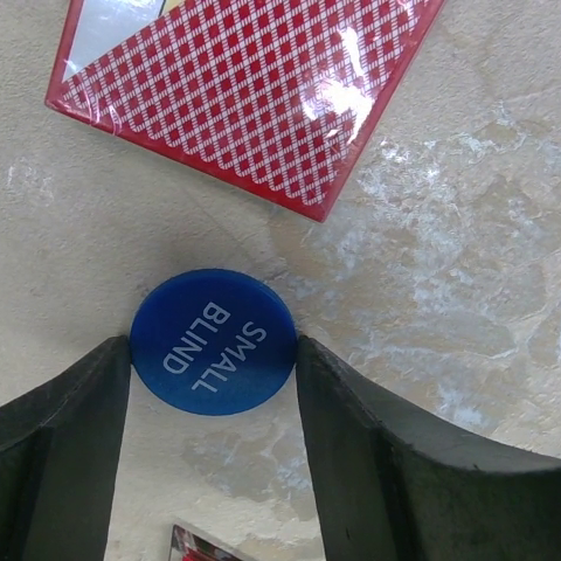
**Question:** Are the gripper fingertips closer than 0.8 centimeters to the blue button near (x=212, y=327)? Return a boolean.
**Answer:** false

